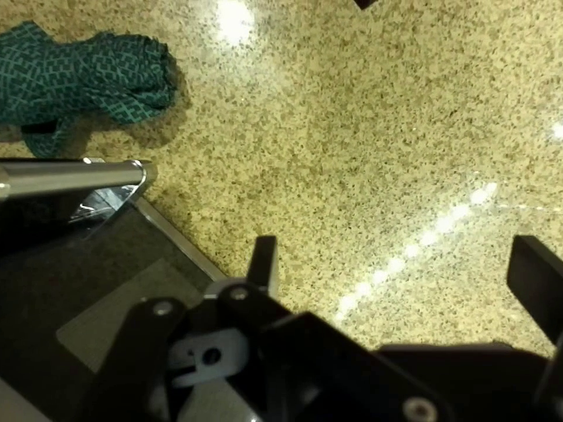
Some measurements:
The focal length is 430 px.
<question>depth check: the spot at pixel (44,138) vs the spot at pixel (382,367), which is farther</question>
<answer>The spot at pixel (44,138) sits farther back.</answer>
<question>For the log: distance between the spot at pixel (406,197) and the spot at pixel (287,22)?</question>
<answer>I'd say 19 centimetres.</answer>
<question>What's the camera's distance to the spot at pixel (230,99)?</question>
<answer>I'd estimate 39 centimetres.</answer>
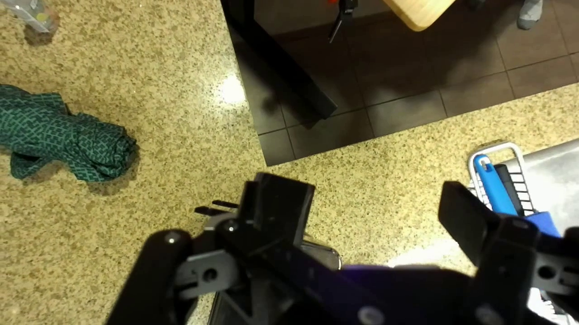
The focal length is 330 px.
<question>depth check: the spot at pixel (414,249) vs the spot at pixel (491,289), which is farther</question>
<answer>The spot at pixel (414,249) sits farther back.</answer>
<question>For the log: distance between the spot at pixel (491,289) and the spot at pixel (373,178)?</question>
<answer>I'd say 41 centimetres.</answer>
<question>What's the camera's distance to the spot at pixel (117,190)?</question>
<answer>I'd estimate 43 centimetres.</answer>
